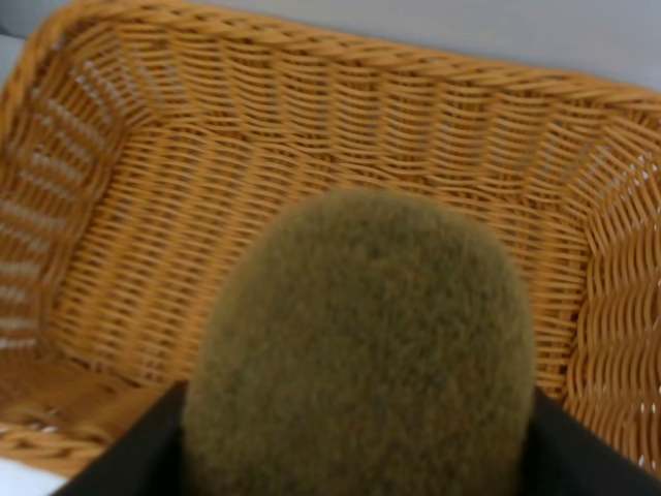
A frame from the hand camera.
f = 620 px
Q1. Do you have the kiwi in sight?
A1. Yes

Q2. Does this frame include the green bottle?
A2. No

